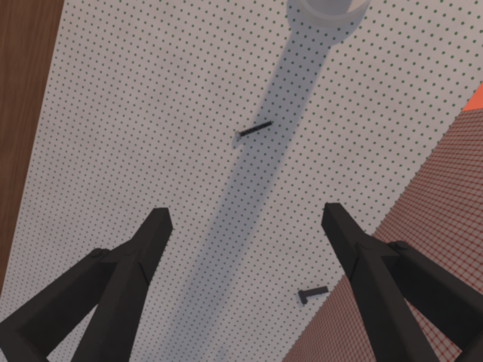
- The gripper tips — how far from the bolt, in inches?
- Around 7.0 inches.
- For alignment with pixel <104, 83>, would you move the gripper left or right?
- Left.
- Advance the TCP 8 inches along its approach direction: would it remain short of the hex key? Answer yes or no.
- No.
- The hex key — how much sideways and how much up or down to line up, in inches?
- 4.0 inches to the right and 8.5 inches down.
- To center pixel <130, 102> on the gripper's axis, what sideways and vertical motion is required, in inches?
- 6.5 inches to the left and 1.2 inches up.
